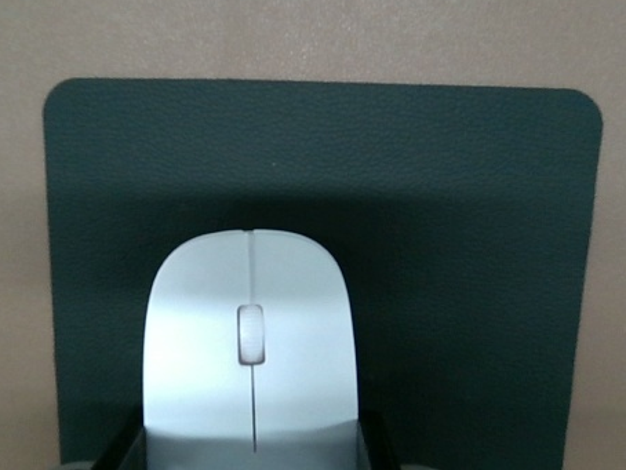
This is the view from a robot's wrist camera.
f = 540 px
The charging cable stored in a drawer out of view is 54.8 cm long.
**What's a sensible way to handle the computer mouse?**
Hold it gently by its two sides and avoid pressing on the buttons or scroll wheel.

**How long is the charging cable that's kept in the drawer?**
The charging cable is 54.8 cm long.

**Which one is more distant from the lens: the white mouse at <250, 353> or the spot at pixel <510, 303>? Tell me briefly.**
Probably the spot at pixel <510, 303>.

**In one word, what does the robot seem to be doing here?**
Grasping

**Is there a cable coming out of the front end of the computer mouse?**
No, none visible.

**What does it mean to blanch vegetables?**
Boil briefly, then chill in ice water.

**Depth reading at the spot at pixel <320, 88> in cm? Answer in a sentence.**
It's about 15.5 cm away.

